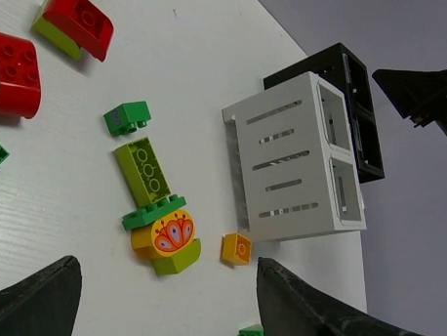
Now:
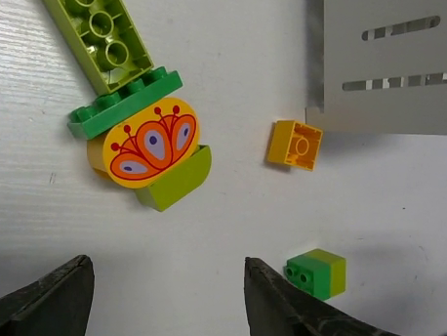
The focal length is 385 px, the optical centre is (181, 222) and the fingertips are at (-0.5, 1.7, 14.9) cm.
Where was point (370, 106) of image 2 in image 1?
[274, 224]
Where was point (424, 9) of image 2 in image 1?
[292, 176]
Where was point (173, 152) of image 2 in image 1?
[183, 239]
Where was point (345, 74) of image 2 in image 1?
[259, 209]
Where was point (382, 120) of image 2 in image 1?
[283, 230]
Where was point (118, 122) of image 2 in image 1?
[158, 218]
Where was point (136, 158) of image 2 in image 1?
[166, 239]
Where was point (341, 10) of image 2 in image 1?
[252, 177]
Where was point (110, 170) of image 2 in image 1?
[154, 244]
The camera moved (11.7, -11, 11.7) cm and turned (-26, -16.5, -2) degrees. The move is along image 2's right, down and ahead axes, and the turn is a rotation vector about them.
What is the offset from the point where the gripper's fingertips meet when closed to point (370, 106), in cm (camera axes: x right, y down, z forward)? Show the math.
Same point in image 1: (274, 224)
Lens distortion: small
Without the rotation = (274, 224) rotated by (26, 16.5, 2) degrees = (429, 29)
Disparity in y = 29 - 106 = -77 px
Pixels from centre = 29 - 222 = -193 px
Depth = (focal length × move down - pixels from centre × move ahead) / disparity = (385 × (-11) - (-193) × 11.7) / (-77) = (-4235 - (-2258.1)) / (-77) = -1976.9 / (-77) = 25.7 cm
Right of the camera ≈ 12.8 cm
Down from the camera ≈ -7.8 cm
Offset = (right, down, depth) - fingertips = (12.8, -7.8, 25.7) - (-0.5, 1.7, 14.9) = (13.3, -9.5, 10.8) cm
If I closed now, would that point be between the fingertips? no
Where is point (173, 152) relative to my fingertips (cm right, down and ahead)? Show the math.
Same point in image 1: (183, 239)
Lens distortion: small
Without the rotation = (183, 239) rotated by (26, 16.5, 2) degrees = (308, 52)
Disparity in x = 308 - 173 = 135 px
Pixels from centre = 308 - 181 = 127 px
Depth = (focal length × move right - pixels from centre × move ahead) / disparity = (385 × 11.7 - 127 × 11.7) / 135 = (4504.5 - 1485.9) / 135 = 3018.6 / 135 = 22.4 cm
Right of the camera = (x - centre x) × depth / focal length = (173 - 181) × 22.4 / 385 = -0.5 cm
Down from the camera = (y - centre y) × depth / focal length = (152 - 222) × 22.4 / 385 = -4.1 cm
Offset = (right, down, depth) - fingertips = (-0.5, -4.1, 22.4) - (-0.5, 1.7, 14.9) = (0.0, -5.8, 7.5) cm
If I closed now, would that point be between the fingertips? no
